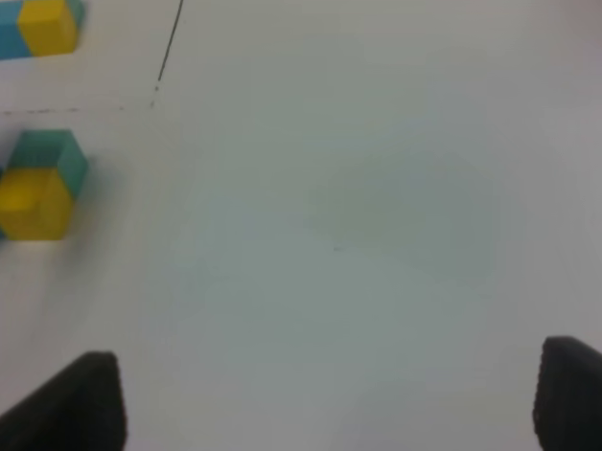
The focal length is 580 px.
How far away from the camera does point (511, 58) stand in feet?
1.43

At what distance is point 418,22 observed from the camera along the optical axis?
472 mm

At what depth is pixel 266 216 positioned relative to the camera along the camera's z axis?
1.184 feet

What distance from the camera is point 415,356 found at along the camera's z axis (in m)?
0.30

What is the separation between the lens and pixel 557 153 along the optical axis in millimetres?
377

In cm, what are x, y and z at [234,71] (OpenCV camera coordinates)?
(-5.2, -12.0, 45.0)

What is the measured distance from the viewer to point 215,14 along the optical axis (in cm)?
49.8

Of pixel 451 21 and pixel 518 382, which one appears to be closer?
pixel 518 382

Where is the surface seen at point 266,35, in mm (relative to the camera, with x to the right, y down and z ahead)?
(-28, -155, 475)

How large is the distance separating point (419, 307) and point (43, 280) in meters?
0.22

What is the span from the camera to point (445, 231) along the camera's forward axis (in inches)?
13.58

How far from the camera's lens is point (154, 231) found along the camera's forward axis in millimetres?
360

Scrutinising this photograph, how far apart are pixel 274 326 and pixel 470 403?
0.11 metres

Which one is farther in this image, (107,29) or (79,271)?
(107,29)

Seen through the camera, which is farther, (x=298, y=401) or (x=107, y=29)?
(x=107, y=29)

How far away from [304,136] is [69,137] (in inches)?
6.12

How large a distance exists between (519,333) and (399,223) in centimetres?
9.2

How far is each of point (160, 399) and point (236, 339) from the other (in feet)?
0.16

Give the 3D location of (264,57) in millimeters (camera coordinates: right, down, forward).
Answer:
(-29, -132, 458)

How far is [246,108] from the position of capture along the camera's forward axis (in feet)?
1.39

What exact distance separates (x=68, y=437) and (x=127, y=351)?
226mm
